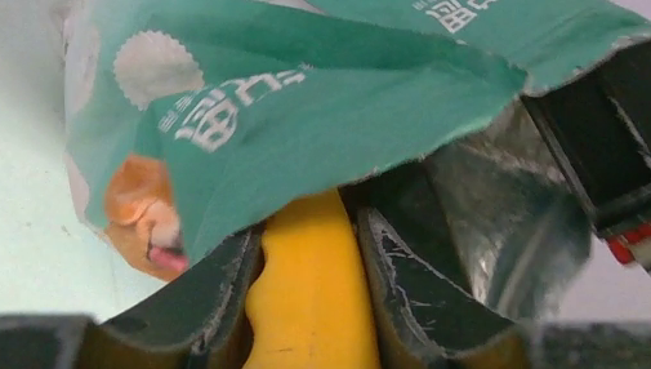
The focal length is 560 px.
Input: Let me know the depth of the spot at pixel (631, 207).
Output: approx. 17.1 centimeters
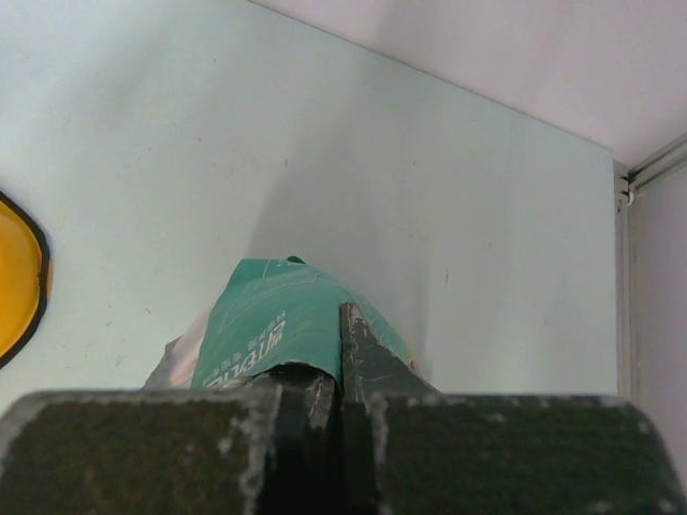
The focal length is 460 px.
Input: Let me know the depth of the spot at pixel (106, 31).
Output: approx. 57.0 centimeters
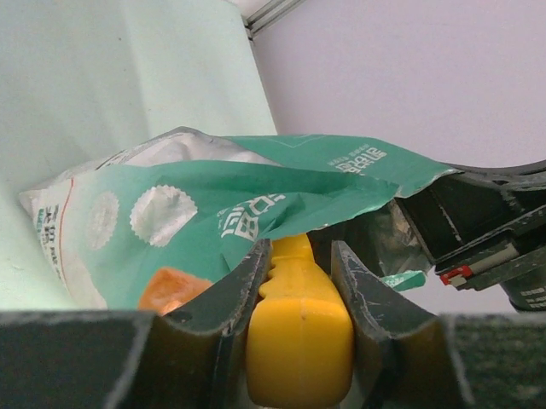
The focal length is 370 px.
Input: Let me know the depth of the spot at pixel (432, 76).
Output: approx. 65.5 centimeters
